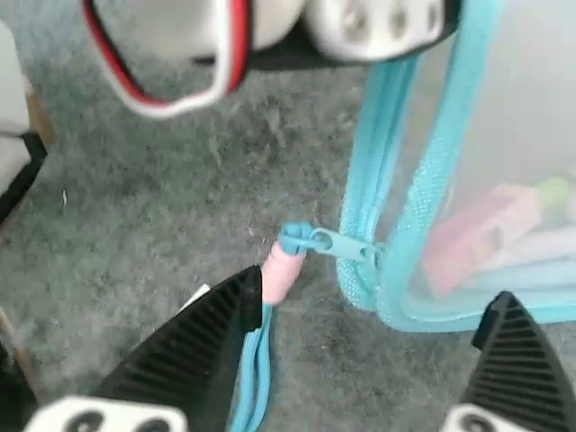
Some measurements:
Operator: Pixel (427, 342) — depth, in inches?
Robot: 8.2 inches
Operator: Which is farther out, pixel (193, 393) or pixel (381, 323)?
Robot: Pixel (381, 323)
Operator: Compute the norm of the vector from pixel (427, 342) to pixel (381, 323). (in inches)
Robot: 1.0 inches
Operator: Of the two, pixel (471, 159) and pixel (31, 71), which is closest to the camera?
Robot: Pixel (31, 71)
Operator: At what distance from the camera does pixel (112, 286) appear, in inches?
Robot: 7.3 inches
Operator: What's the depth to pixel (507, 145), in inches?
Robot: 8.2 inches
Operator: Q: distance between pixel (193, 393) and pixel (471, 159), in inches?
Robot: 6.9 inches
